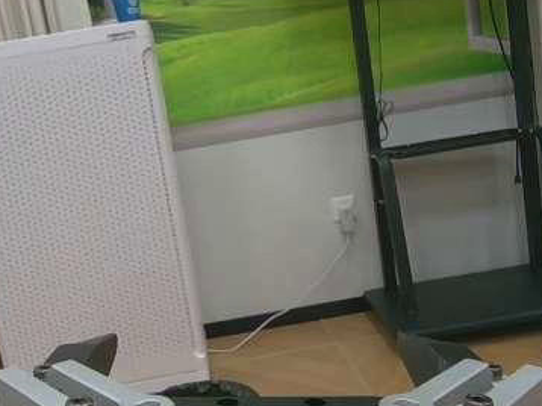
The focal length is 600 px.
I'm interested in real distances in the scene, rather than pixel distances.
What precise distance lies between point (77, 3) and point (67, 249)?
0.789m

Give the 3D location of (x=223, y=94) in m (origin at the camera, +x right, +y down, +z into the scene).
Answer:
(-0.164, -0.368, 2.032)

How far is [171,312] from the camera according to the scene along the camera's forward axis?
1614 mm

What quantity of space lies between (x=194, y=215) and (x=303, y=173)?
0.408 meters

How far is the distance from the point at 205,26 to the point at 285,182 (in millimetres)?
596

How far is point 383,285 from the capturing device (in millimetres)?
2195

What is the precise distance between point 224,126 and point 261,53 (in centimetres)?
27.4

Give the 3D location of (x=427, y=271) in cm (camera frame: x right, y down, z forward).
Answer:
(56.8, 25.2, 221.5)

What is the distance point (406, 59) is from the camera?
6.882 ft

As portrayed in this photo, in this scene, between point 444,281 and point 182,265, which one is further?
point 444,281

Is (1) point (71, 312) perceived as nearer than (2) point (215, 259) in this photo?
Yes

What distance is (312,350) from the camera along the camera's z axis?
1926 mm

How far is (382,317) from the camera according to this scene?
191.9 cm

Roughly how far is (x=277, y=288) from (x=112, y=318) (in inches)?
28.30

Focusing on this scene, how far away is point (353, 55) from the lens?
2069 mm

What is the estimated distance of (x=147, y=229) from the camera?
1575 mm

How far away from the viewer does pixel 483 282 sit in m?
2.077

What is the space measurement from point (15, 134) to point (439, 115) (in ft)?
4.627

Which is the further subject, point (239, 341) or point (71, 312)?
point (239, 341)

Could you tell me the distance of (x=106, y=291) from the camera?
1585 mm

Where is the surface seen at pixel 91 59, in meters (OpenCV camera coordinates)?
(-0.457, -0.364, 1.493)
